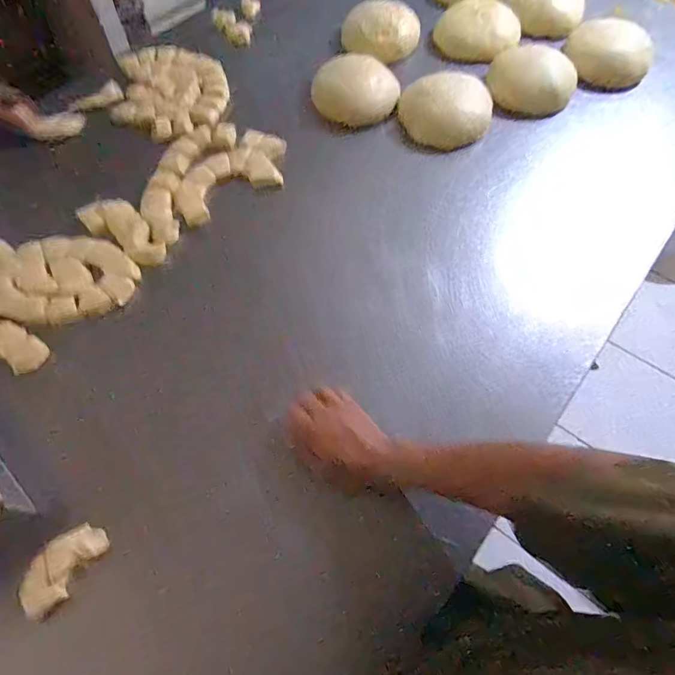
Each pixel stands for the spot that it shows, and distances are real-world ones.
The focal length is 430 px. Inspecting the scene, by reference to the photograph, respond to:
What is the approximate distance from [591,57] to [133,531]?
119.8 centimetres

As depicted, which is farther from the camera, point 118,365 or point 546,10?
point 546,10

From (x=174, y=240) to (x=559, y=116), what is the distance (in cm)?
81.0

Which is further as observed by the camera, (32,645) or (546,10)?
(546,10)

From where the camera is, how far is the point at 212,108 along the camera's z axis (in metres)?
0.861

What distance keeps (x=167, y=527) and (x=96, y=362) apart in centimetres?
25.3

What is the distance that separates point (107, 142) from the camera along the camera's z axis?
2.943 ft

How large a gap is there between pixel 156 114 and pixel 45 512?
735mm

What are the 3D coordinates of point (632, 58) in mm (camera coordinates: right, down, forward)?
(602, -570, 877)

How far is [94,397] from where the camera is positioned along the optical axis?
60.2 cm

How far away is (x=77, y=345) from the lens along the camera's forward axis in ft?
2.039

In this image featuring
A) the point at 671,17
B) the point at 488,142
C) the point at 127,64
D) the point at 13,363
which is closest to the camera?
the point at 13,363

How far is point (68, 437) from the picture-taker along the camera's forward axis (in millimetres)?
569

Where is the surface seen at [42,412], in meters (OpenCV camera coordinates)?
(-0.398, 0.101, 0.579)

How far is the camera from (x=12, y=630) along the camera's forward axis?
45.9cm

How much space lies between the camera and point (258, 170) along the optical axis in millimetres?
770

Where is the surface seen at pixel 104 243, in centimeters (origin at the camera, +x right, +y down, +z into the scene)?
(-37.7, -15.1, 69.3)

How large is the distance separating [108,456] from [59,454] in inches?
2.27

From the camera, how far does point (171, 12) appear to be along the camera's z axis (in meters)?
2.274

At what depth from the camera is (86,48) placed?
1533 mm

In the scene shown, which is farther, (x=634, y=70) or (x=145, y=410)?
(x=634, y=70)

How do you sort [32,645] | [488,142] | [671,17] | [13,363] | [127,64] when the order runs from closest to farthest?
[32,645] → [13,363] → [488,142] → [127,64] → [671,17]

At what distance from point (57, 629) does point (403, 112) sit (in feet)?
3.154
